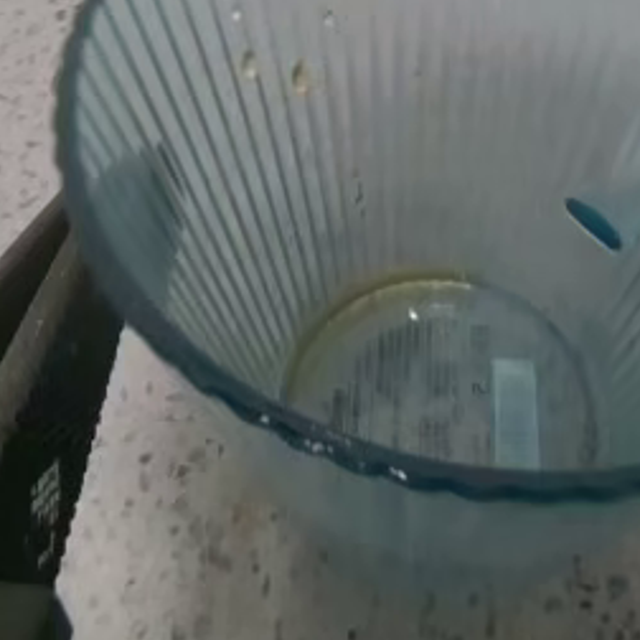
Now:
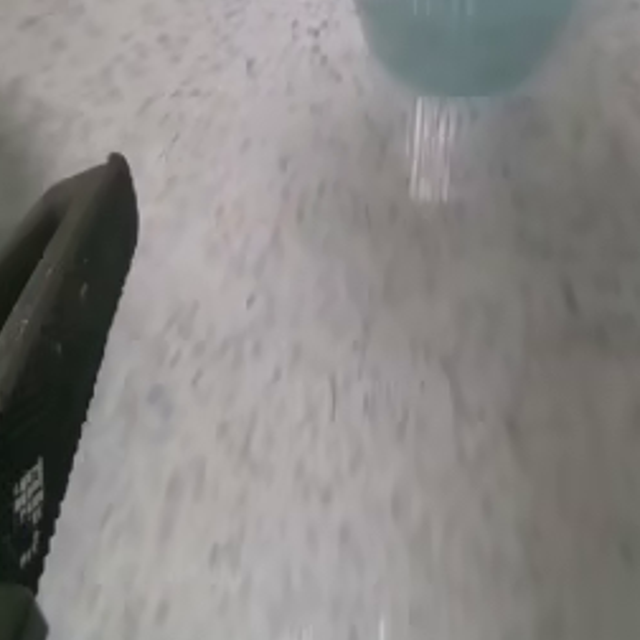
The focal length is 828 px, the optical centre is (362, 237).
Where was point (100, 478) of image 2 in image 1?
out of view
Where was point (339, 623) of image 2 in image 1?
out of view
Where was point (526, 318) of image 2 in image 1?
out of view
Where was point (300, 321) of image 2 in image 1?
out of view
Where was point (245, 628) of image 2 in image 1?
out of view
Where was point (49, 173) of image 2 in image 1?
out of view
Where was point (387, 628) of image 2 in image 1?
out of view
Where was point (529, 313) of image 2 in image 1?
out of view
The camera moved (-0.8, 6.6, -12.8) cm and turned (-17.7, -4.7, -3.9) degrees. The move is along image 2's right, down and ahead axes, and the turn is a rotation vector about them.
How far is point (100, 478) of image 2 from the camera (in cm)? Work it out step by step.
In image 1: out of view, so can't triangulate
Estimated depth ≈ 27.0 cm
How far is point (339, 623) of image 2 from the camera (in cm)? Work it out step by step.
In image 1: out of view, so can't triangulate
Estimated depth ≈ 25.4 cm
